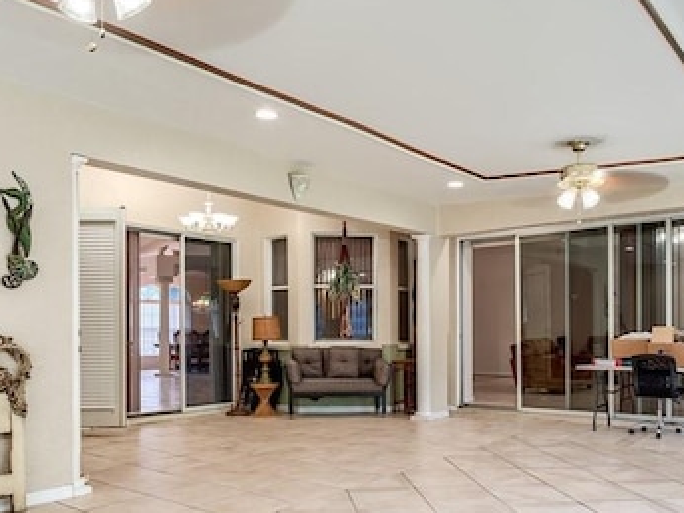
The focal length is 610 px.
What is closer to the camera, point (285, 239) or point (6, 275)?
point (6, 275)

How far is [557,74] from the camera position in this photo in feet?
13.2

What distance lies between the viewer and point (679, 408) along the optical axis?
7078 mm

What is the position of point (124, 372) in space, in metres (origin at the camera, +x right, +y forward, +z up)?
(-2.63, 7.21, -1.43)

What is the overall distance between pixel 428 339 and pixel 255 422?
8.04 feet

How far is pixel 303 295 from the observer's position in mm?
8690

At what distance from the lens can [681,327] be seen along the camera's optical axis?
6.91 metres

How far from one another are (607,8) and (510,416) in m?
5.60

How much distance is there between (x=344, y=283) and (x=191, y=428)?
2.94m

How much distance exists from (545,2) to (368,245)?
233 inches

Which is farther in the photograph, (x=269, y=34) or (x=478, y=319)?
(x=478, y=319)

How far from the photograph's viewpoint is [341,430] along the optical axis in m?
6.79

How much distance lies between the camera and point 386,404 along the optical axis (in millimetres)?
8492

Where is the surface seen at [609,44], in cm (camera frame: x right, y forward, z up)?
(149, 363, 115)

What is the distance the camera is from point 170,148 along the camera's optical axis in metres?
4.91

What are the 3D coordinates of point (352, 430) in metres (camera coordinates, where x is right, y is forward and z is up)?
(0.12, 6.79, -2.01)

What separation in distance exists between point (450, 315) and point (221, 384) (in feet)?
11.2

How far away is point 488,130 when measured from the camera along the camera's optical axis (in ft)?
16.8

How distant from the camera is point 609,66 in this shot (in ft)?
12.8

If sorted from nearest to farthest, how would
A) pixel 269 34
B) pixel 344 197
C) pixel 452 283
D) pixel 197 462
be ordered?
pixel 269 34 < pixel 197 462 < pixel 344 197 < pixel 452 283

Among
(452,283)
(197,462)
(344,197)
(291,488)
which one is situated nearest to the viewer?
(291,488)

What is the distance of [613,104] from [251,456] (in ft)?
13.2

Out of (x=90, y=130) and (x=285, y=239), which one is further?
(x=285, y=239)
